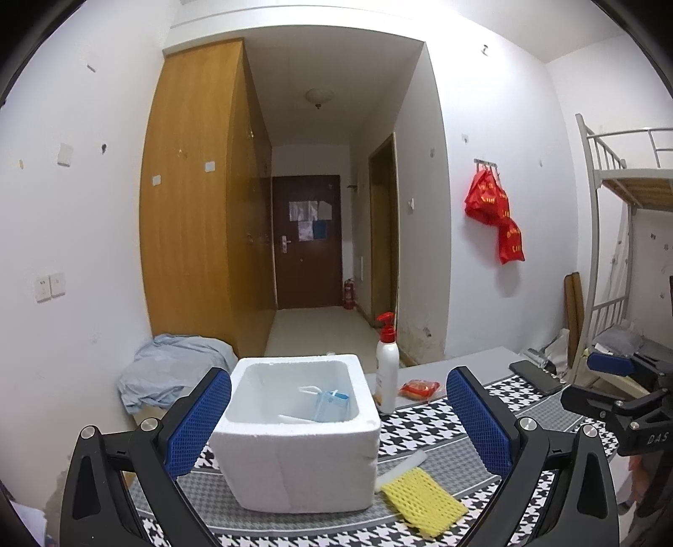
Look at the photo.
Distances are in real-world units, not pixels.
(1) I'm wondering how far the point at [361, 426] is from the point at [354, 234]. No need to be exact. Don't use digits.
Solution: three hundred sixty-eight centimetres
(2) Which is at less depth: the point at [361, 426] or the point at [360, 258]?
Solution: the point at [361, 426]
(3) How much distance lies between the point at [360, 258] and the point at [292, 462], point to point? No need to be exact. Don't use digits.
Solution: three hundred thirty-three centimetres
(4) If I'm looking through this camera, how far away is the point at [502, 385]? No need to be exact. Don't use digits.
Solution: forty-nine centimetres
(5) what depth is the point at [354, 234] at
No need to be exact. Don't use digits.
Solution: three hundred seventy-seven centimetres
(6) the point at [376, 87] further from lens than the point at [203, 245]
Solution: yes
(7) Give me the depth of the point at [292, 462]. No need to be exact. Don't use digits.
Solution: twenty-two centimetres
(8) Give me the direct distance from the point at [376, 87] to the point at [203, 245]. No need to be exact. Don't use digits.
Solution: two hundred eleven centimetres
